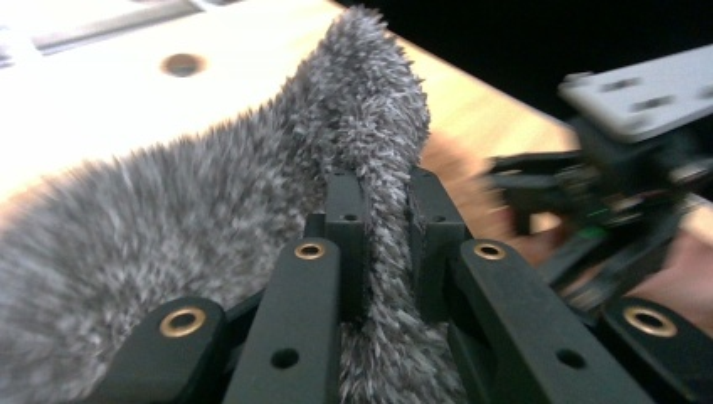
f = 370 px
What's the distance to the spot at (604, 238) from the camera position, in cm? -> Its depth is about 18.0cm.
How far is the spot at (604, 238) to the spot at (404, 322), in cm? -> My estimate is 14.5cm.
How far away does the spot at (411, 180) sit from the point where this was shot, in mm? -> Looks like 105mm.
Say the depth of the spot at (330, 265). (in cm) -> It's about 7.3cm away.
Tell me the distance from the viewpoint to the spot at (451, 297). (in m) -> The camera is 0.082m from the spot at (451, 297).
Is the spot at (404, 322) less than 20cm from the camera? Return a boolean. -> True
